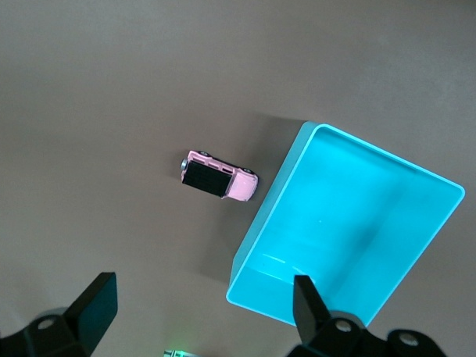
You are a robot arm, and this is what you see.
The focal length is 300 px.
aim check on the pink jeep toy at 207,173, tolerance 0.039 meters

Yep

With 0.79 meters more along my pointing direction, would I still be short of the turquoise bin at 349,214?

Nope

distance left right from fingers to the turquoise bin at 349,214, in m? Use signs: + is right.

0.234

Along the approach direction, how far must the gripper still advance to reach the pink jeep toy at 207,173, in m?

0.322

